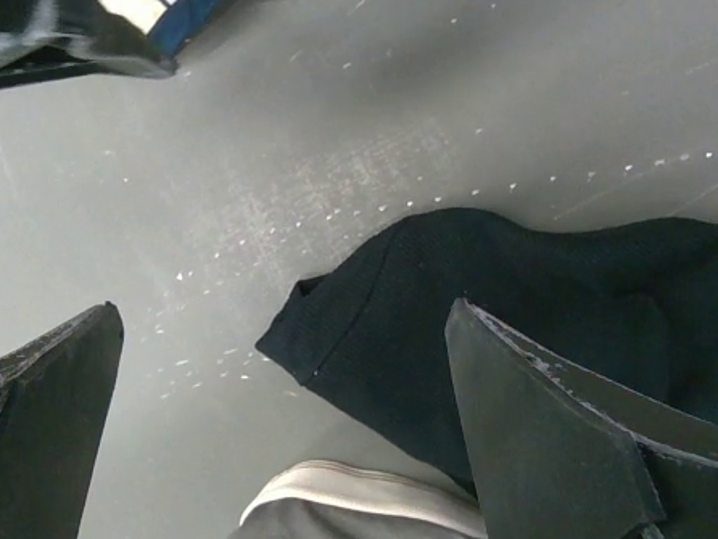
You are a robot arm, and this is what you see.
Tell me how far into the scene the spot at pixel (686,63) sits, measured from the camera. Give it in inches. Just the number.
9.7
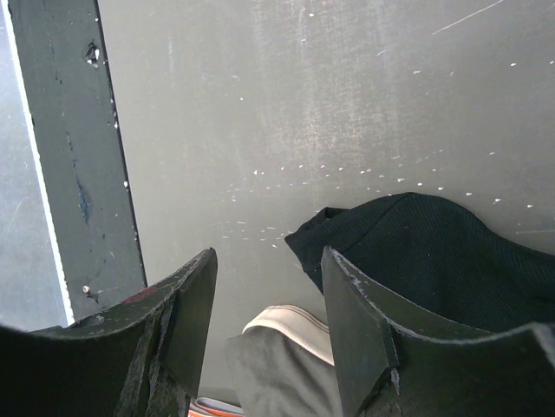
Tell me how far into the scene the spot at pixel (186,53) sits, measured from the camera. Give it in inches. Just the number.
10.5
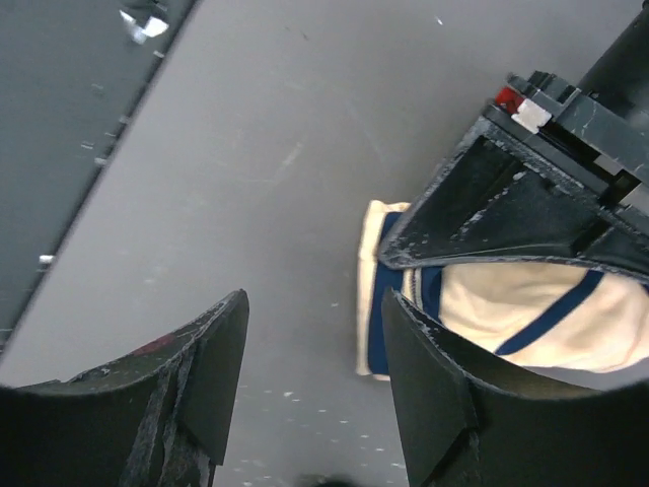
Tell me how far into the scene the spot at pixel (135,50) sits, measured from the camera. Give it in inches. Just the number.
7.1
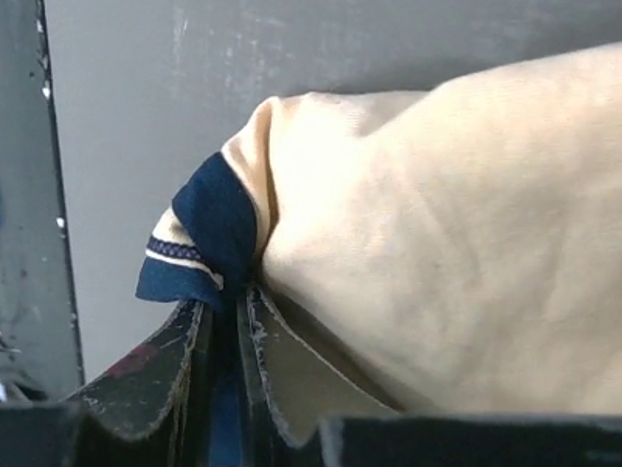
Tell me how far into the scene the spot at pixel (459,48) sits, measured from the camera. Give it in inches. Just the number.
3.9
